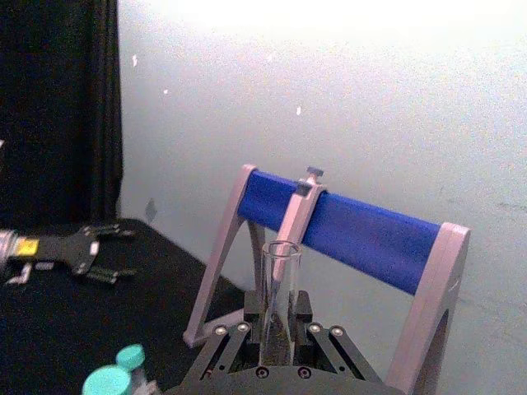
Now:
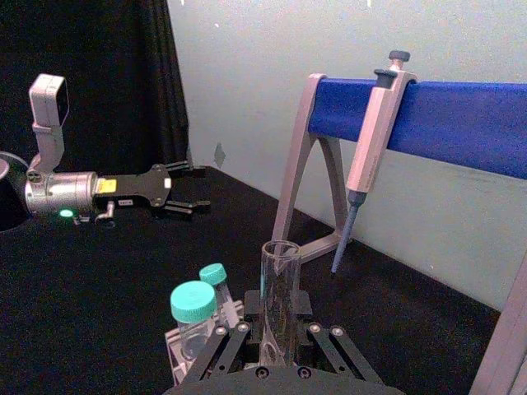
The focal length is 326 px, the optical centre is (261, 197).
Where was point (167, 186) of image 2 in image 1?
[93, 252]
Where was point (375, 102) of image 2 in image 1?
[293, 206]
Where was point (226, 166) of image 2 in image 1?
[157, 223]
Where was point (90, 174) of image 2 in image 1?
[10, 234]
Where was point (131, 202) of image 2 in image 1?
[50, 266]
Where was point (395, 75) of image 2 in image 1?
[311, 187]
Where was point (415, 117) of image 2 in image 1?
[324, 221]
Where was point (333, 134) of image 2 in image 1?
[259, 221]
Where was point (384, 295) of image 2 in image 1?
hidden
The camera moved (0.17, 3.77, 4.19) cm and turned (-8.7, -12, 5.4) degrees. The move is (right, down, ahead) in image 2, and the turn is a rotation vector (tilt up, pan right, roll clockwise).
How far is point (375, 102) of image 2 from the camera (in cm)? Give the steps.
Same point in image 1: (293, 206)
Lens distortion: small
With the camera's turn undone = (293, 206) rotated by (8.7, 12, -5.4) degrees = (363, 149)
Parallax in y = 149 - 102 = 47 px
Pixels from centre = 149 - 197 = -48 px
Depth = (focal length · move down - pixels from centre · move ahead) / parallax = (326 · 3.77 - (-48) · 4.19) / 47 = (1229.02 - (-201.12)) / 47 = 1430.14 / 47 = 30.4 cm
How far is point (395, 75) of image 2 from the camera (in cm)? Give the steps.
Same point in image 1: (311, 187)
Lens distortion: small
With the camera's turn undone = (311, 187) rotated by (8.7, 12, -5.4) degrees = (382, 126)
Parallax in y = 126 - 75 = 51 px
Pixels from centre = 126 - 197 = -71 px
Depth = (focal length · move down - pixels from centre · move ahead) / parallax = (326 · 3.77 - (-71) · 4.19) / 51 = (1229.02 - (-297.49)) / 51 = 1526.51 / 51 = 29.9 cm
